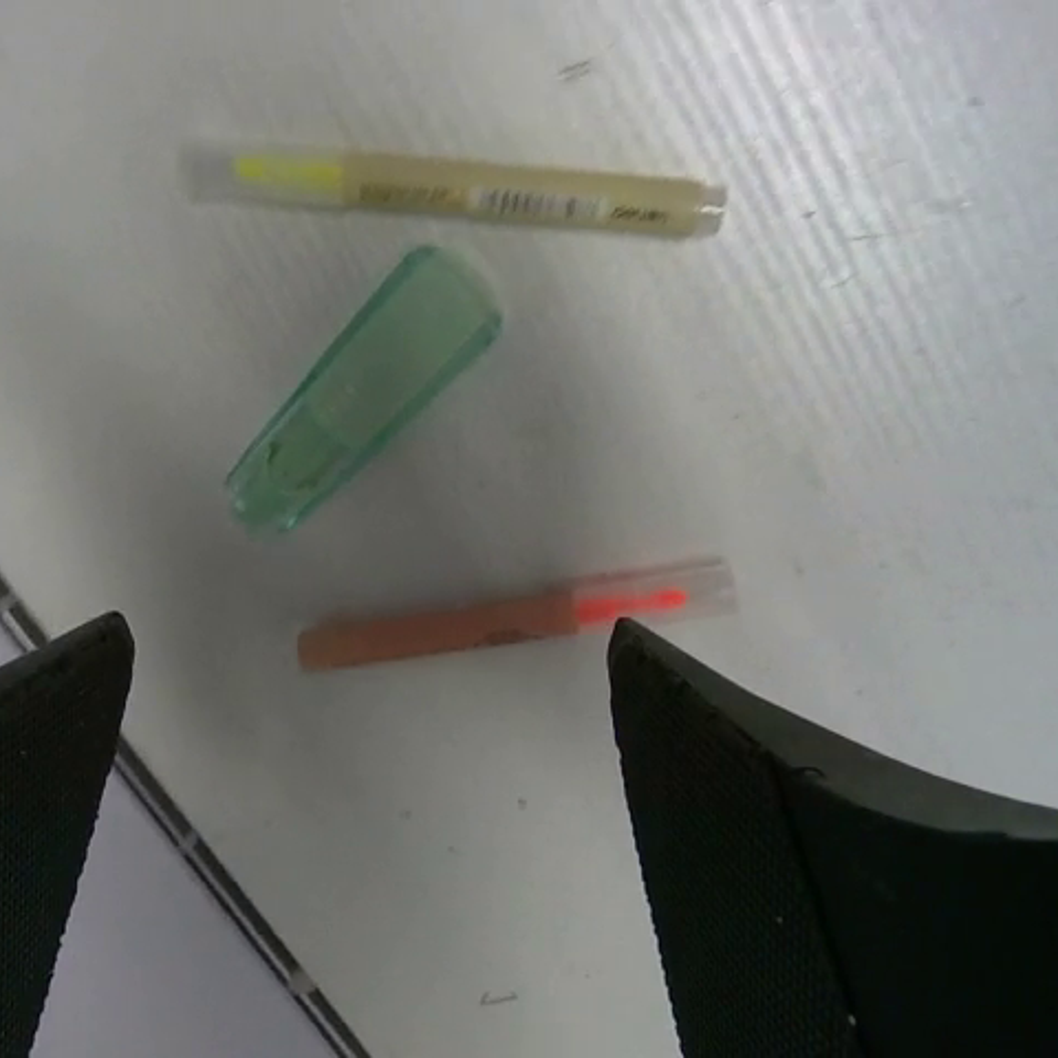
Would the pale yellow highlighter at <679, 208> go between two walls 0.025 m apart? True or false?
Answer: True.
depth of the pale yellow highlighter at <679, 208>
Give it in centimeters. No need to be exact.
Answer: Approx. 18 cm.
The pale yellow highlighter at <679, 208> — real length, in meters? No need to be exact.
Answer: Approx. 0.12 m.
